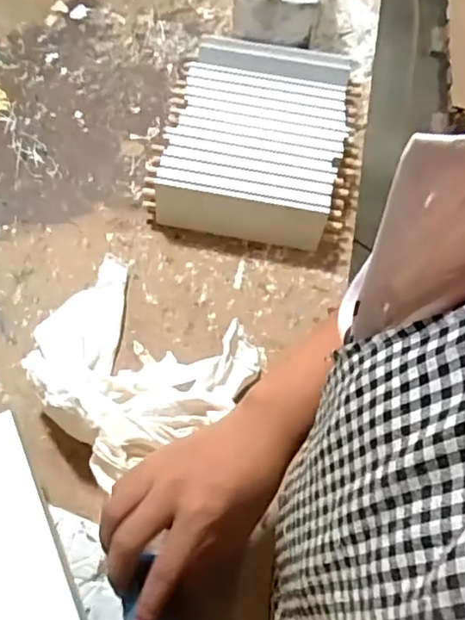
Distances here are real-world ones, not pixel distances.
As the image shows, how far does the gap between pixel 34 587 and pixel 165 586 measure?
0.345 feet

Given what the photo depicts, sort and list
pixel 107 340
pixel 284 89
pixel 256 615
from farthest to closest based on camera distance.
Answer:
pixel 284 89 > pixel 107 340 > pixel 256 615

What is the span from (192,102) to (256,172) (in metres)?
0.123

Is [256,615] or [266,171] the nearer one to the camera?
[256,615]

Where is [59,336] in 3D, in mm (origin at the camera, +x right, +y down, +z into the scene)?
(-166, 26, 564)

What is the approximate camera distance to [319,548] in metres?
0.301

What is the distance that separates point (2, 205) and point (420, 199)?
55.2 cm

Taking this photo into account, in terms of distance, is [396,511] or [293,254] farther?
[293,254]

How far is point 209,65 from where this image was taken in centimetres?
73.2

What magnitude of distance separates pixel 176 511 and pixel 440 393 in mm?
185

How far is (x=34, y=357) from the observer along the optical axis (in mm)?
494

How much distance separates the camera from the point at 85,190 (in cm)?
70.4

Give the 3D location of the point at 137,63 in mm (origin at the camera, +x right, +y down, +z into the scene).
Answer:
(-129, -323, 824)

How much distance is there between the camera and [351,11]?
2.985 feet

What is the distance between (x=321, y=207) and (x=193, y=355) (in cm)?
19.8

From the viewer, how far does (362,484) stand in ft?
0.886

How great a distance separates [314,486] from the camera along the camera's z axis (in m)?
0.322

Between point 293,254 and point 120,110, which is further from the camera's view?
point 120,110

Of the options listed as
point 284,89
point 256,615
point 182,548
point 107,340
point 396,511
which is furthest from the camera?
point 284,89

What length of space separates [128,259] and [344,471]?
0.411m

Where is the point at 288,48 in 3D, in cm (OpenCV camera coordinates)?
(6.4, -30.8, 75.6)

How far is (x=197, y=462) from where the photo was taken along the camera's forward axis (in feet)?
1.234

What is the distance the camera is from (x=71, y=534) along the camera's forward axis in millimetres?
433
